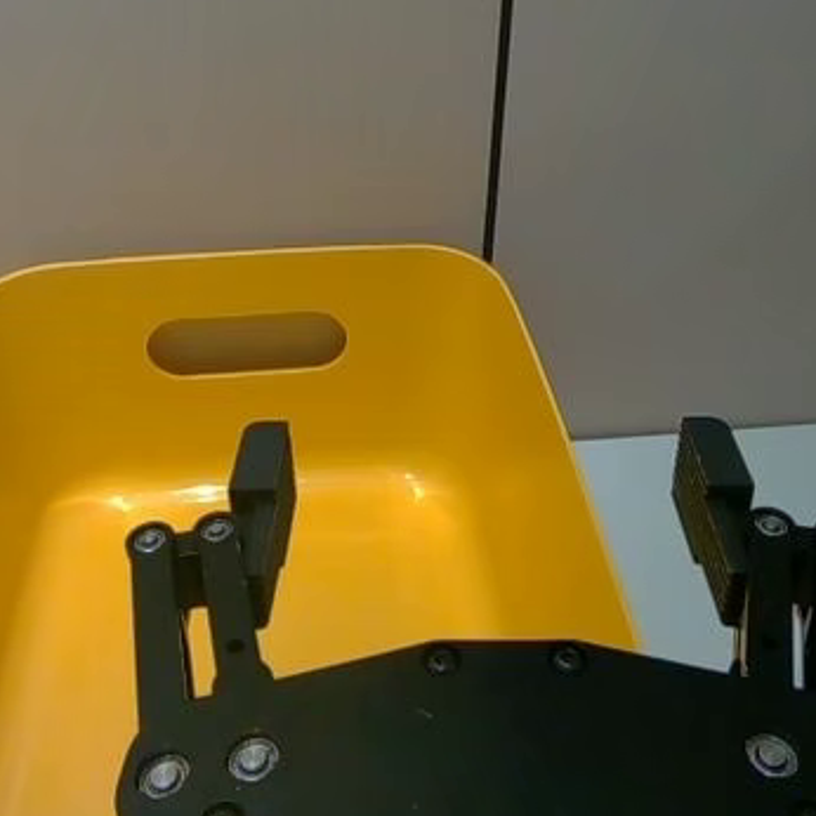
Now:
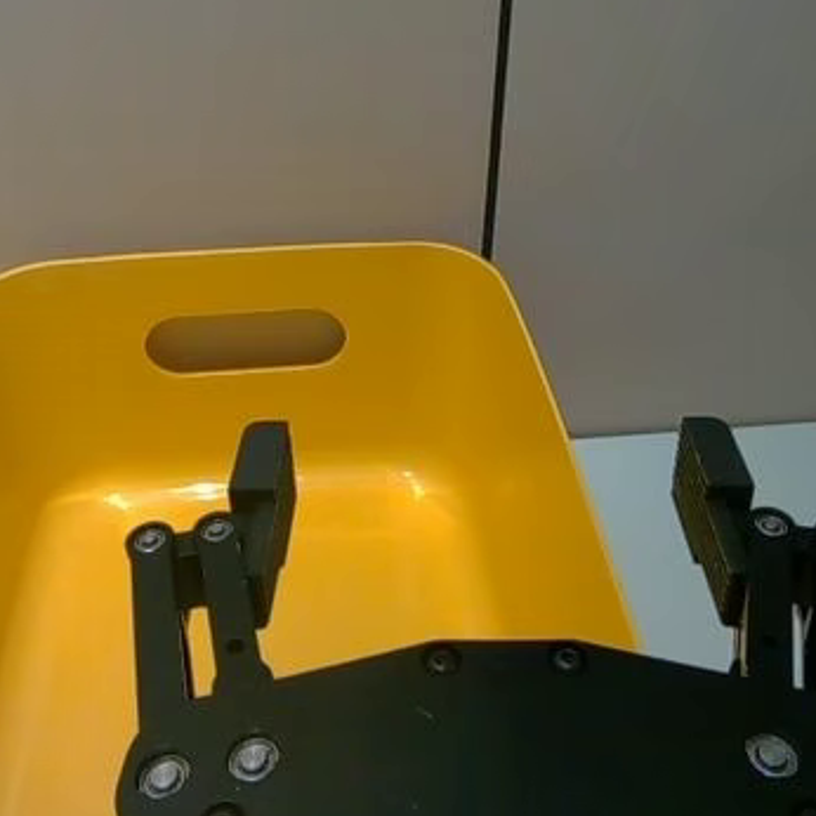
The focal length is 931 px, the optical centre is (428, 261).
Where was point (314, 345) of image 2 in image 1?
[315, 347]
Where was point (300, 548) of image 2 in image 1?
[300, 548]
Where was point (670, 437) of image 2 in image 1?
[671, 438]
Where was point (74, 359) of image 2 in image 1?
[76, 362]
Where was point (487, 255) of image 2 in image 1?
[487, 258]
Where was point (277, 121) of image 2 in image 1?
[278, 124]
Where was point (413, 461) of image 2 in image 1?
[414, 462]
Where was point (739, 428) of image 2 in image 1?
[739, 429]
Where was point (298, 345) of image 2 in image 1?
[299, 347]
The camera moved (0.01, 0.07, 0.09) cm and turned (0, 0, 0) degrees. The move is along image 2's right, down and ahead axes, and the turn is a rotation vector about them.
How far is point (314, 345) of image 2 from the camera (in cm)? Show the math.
Same point in image 1: (315, 347)
Lens distortion: small
With the camera's turn undone = (315, 347) rotated by (0, 0, 0) degrees = (315, 347)
Disparity in y = 347 − 345 = 2 px, too small to triangulate
Depth ≈ 39.6 cm
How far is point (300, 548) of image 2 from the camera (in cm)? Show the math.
Same point in image 1: (300, 548)
Lens distortion: small
With the camera's turn undone = (300, 548) rotated by (0, 0, 0) degrees = (300, 548)
Disparity in x = 300 − 300 = 0 px, too small to triangulate
Depth ≈ 39.3 cm
